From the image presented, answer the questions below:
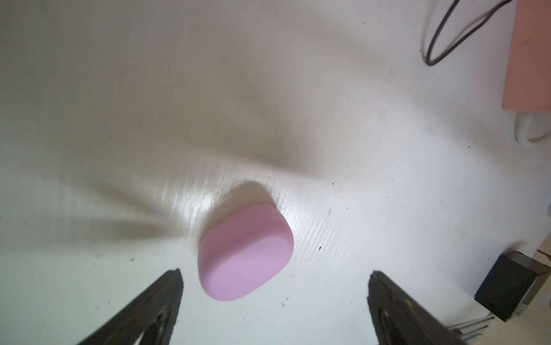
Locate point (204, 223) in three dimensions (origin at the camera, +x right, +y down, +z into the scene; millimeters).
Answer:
(-43, 29, 117)

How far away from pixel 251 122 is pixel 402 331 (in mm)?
106

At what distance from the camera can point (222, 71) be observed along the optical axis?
0.093 meters

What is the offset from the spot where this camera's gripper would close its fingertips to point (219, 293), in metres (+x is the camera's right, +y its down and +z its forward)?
(-0.032, 0.015, 0.015)

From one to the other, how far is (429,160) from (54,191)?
0.256 meters

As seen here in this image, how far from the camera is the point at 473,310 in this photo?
1.336 feet

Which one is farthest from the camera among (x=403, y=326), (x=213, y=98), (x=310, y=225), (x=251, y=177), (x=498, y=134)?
(x=498, y=134)

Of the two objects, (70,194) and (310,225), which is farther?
(310,225)

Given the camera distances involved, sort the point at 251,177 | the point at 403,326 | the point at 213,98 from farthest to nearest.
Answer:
the point at 251,177
the point at 213,98
the point at 403,326

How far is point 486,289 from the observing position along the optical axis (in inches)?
14.14

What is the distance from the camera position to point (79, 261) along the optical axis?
3.91 inches

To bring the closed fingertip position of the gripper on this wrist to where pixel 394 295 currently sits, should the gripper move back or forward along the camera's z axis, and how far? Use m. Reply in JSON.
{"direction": "back", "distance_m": 0.020}

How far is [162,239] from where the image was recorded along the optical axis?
0.365ft

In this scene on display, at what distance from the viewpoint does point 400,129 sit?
0.148 metres

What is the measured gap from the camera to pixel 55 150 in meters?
0.081

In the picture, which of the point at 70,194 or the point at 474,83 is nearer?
the point at 70,194

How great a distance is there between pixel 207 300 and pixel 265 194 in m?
0.085

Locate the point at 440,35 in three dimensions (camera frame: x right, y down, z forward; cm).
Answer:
(11.5, -8.8, 13.2)

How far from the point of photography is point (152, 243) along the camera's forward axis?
110mm

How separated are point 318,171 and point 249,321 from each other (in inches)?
5.23

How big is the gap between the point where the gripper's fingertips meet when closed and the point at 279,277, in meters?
0.068

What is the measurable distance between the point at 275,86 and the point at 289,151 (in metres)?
0.037

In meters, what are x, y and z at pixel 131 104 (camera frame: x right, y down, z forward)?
(-0.063, -0.028, 0.085)

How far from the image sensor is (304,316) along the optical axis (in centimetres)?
18.9

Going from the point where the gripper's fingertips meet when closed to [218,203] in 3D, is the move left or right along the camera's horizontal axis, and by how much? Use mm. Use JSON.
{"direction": "left", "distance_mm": 34}

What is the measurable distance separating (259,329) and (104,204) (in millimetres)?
156

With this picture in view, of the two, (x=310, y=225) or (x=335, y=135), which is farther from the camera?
(x=310, y=225)
